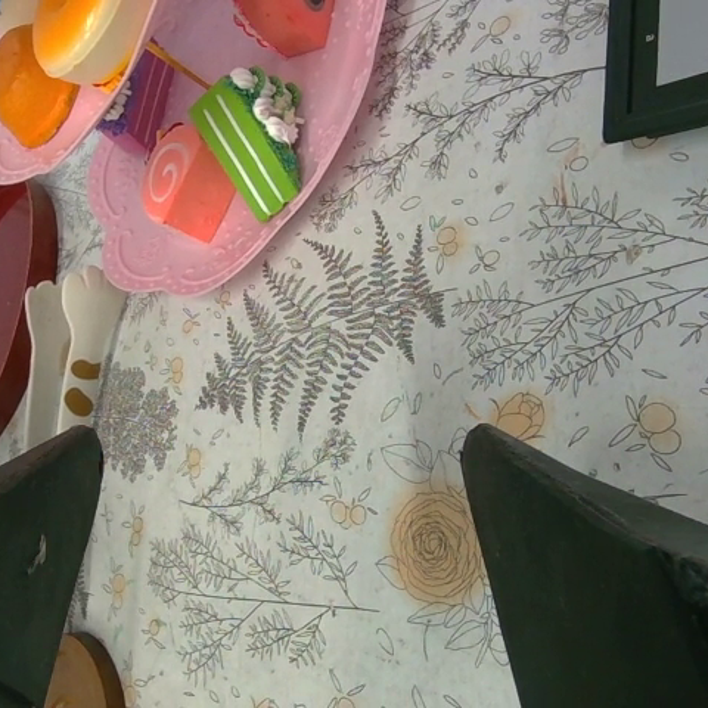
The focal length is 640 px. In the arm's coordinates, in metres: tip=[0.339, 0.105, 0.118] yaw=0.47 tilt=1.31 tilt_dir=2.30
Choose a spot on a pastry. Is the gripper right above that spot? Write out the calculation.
Pastry: pixel (28, 96)
Spot straight below the gripper: (506, 485)
Gap right in the image ≈ -0.158 m
Gap up in the image ≈ 0.189 m
Image right, in the arm's axes = (cos(yaw), sin(yaw)) = (cos(0.47), sin(0.47)) = (0.892, 0.453)
Image up, in the arm's axes = (-sin(yaw), cos(yaw)) = (-0.453, 0.892)
Move = gap right × image right + gap up × image up = -0.158 × (0.892, 0.453) + 0.189 × (-0.453, 0.892) = (-0.227, 0.097) m
Goal = tip + move = (0.339, 0.105) + (-0.227, 0.097) = (0.112, 0.202) m
Length of the move = √((-0.227)² + 0.097²) = 0.247 m
Lined up (within 0.02 m)? 0.247 ≥ 0.02, so no
